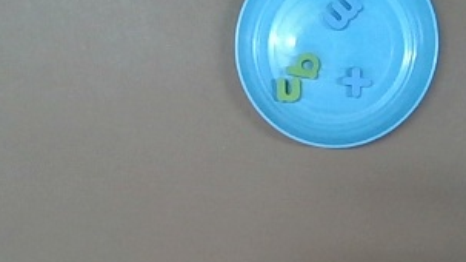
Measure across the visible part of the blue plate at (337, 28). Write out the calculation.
Physical size ≈ 19.8 cm
Opposite edges: (236, 43), (437, 43)
Size in the image = 437 - 236 = 201 px
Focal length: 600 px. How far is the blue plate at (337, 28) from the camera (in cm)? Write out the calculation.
Distance = focal length · physical size / size in the image = 600 · 19.8 / 201 = 59.1 cm
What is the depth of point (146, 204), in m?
0.643
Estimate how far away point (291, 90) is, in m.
0.611
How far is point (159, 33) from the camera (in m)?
0.613
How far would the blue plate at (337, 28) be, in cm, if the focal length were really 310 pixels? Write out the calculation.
Distance = focal length · physical size / size in the image = 310 · 19.8 / 201 = 30.5 cm
